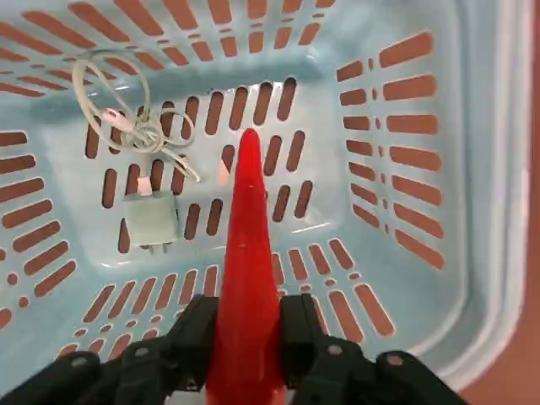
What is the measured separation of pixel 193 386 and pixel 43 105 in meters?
0.269

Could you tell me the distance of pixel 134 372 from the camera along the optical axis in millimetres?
90

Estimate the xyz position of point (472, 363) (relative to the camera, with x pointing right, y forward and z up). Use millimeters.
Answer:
(99, 160, -78)

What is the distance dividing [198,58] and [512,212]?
0.221 meters

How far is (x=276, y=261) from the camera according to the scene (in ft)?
0.961

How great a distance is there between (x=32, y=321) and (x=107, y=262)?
0.089 metres

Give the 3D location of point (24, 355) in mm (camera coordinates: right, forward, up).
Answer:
(-162, 212, -98)

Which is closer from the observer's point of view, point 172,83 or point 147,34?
point 147,34

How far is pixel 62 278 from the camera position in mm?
273

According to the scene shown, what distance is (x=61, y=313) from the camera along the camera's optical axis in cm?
25.2

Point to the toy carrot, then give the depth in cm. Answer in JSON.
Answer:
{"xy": [247, 261], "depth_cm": 13.7}

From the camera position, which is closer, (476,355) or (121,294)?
(476,355)

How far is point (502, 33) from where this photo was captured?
121 mm

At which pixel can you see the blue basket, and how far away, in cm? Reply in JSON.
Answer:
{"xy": [472, 211], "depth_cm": 15.2}

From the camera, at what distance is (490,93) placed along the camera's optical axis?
0.129m

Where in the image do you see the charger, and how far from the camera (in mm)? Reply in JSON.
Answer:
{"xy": [152, 221], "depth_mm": 284}

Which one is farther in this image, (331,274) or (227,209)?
(227,209)

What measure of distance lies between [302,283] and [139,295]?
0.140 meters

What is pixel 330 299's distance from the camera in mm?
229

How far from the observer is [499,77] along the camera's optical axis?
0.411ft
